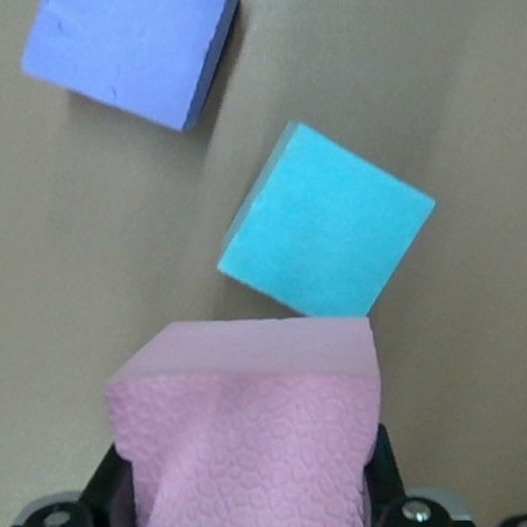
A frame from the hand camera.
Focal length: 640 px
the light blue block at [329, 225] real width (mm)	61
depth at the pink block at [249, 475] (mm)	135
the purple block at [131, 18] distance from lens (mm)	215
